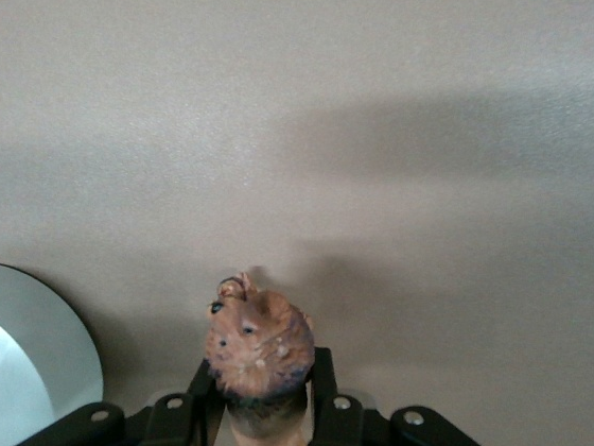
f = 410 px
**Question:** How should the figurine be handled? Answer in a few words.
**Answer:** Grip gently; avoid scraping its painted surface

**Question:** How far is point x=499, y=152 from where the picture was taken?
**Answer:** 6.7 inches.

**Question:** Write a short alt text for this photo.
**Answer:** Small figurine between black gripper jaws

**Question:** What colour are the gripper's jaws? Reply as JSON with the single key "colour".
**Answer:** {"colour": "black"}

